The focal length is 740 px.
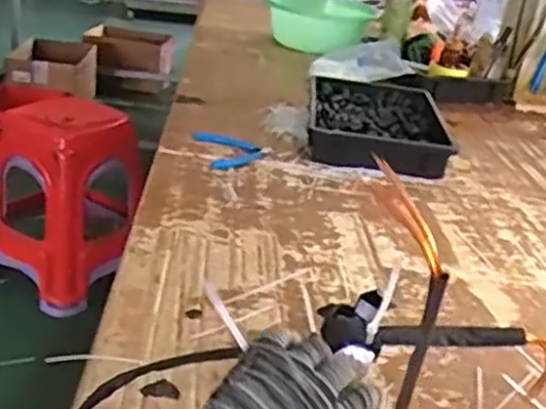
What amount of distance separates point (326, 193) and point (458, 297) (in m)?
0.304

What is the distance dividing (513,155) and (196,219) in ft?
2.216

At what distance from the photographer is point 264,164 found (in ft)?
3.866

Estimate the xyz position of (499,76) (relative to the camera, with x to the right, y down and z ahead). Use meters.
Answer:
(0.517, -0.293, 1.685)

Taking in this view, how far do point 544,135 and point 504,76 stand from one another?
22.8 centimetres

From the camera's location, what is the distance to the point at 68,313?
1894 mm

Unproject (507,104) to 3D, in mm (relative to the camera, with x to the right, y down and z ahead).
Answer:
(539, -231, 1697)

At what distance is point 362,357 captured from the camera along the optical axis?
2.124 feet

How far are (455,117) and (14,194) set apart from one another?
4.222 ft

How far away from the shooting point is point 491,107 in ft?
5.440

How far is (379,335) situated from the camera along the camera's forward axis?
638mm

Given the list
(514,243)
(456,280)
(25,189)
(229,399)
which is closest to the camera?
(229,399)

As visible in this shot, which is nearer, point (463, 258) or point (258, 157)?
point (463, 258)

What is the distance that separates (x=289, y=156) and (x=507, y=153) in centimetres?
43.2

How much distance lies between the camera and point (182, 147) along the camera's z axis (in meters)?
1.201

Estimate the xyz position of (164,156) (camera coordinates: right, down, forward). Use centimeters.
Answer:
(-16.7, -7.5, 114.1)

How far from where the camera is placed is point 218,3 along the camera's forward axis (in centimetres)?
240.2

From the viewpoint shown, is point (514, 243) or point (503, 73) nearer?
point (514, 243)

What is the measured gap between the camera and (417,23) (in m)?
2.409

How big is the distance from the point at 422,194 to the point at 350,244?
0.723ft

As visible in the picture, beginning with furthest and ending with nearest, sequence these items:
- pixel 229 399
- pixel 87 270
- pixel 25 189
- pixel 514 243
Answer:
pixel 25 189
pixel 87 270
pixel 514 243
pixel 229 399

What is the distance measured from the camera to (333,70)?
5.452 ft
